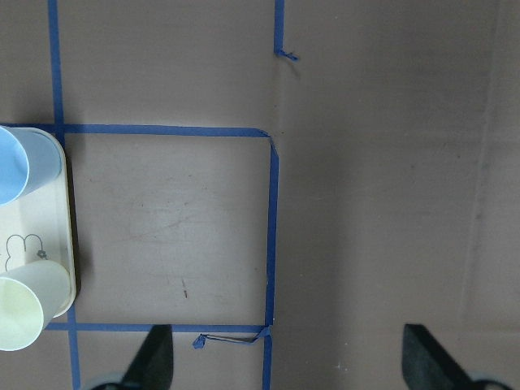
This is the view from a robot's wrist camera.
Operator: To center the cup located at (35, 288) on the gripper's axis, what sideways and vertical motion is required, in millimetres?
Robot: Move the gripper 237 millimetres left and 57 millimetres down.
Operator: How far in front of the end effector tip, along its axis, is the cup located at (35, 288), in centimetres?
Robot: That'd be 20.2 centimetres.
